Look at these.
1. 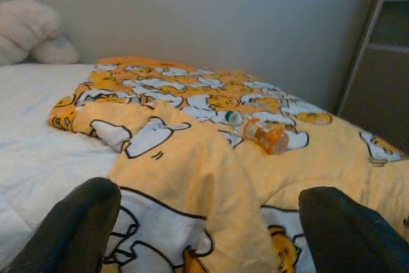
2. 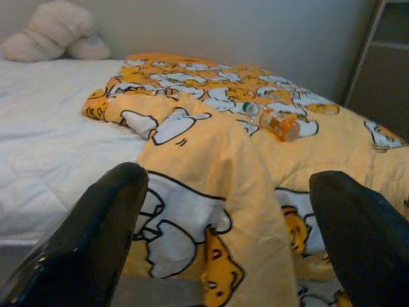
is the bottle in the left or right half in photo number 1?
right
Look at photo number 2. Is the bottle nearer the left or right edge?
right
